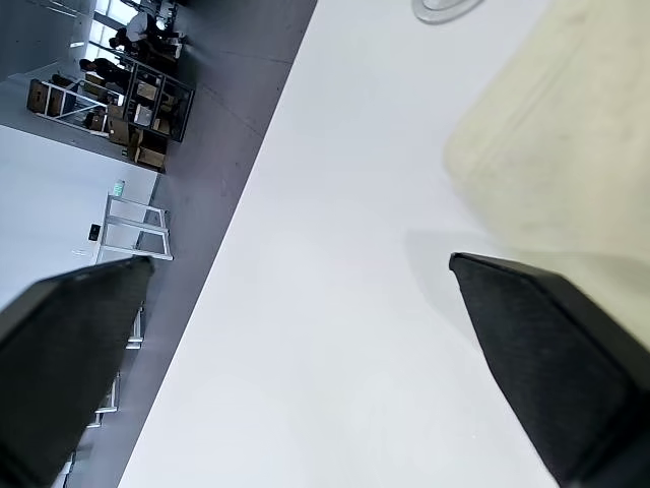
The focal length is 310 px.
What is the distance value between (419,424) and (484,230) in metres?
0.093

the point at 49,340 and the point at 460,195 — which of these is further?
the point at 460,195

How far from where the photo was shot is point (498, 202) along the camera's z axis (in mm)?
136

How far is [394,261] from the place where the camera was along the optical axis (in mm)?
178

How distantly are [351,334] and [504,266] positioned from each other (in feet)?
0.427

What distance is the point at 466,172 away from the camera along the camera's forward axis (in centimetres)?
15.2

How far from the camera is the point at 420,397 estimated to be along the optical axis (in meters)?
0.144

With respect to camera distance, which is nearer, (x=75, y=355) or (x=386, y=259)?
(x=75, y=355)

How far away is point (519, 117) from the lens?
0.448 ft

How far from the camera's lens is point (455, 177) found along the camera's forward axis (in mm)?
157

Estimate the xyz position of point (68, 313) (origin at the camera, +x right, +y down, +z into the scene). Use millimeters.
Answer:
(-54, 11, 64)

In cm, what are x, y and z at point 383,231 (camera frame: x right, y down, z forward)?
(3.6, -1.8, 19.2)

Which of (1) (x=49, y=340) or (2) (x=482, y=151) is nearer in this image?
(1) (x=49, y=340)

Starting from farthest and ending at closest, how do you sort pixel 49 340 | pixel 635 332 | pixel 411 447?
pixel 411 447 → pixel 635 332 → pixel 49 340

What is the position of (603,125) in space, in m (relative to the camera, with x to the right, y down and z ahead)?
(0.100, -0.048, 0.110)

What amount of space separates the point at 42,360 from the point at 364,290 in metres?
0.157

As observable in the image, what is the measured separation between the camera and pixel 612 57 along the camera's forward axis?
11.1cm

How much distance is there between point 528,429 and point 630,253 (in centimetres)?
7.1

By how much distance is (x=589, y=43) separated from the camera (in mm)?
119

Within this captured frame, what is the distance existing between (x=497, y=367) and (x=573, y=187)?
81 millimetres

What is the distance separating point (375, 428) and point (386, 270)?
85 mm

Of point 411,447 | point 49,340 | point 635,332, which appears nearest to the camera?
point 49,340

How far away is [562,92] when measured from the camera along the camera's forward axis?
0.407 feet
